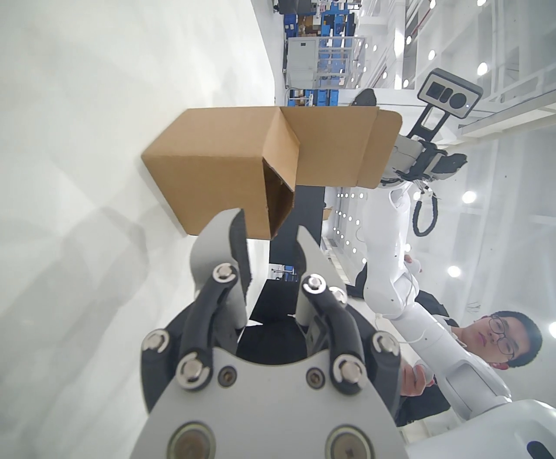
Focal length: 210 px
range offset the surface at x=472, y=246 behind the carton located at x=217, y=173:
4.0 meters
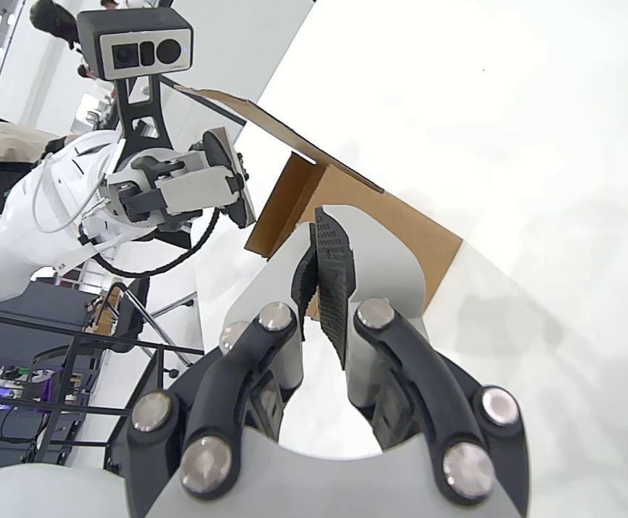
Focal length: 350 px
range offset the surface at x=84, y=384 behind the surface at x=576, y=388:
3.6 meters
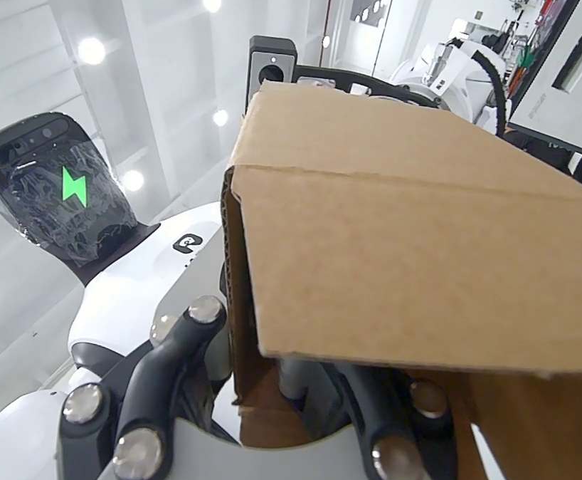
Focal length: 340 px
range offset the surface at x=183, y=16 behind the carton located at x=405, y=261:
3.7 meters
